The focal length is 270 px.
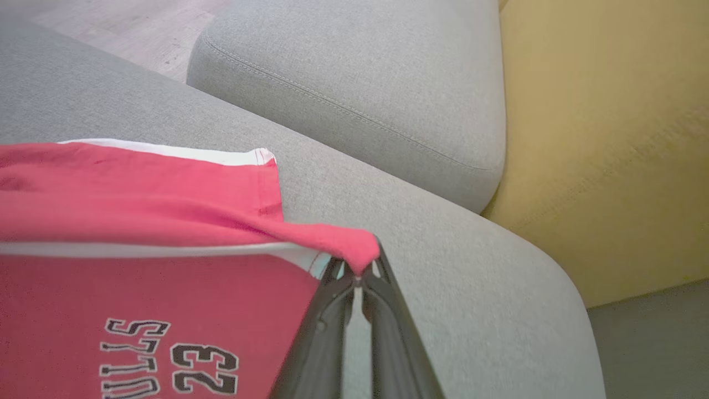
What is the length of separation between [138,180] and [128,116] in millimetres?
85

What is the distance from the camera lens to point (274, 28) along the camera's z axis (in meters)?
0.42

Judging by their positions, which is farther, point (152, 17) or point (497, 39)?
point (152, 17)

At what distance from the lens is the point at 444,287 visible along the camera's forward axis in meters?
0.25

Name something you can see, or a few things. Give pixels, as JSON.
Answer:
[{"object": "garment", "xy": [138, 288]}]

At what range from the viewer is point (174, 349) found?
0.505 feet

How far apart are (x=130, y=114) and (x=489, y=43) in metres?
0.80

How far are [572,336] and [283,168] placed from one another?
0.34m

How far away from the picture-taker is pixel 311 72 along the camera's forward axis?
16.18 inches

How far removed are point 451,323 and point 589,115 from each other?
366 mm

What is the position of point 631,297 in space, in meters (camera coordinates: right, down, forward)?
(0.515, 0.141, 0.487)

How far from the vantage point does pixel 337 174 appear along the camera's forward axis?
0.924ft

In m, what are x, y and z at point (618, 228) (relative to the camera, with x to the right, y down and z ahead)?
(0.373, 0.009, 0.375)

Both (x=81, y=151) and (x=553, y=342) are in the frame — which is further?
(x=553, y=342)

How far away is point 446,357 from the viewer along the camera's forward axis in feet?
0.71

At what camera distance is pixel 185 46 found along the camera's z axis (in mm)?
859

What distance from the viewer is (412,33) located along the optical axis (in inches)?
21.08

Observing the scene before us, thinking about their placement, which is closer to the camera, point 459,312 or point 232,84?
point 459,312
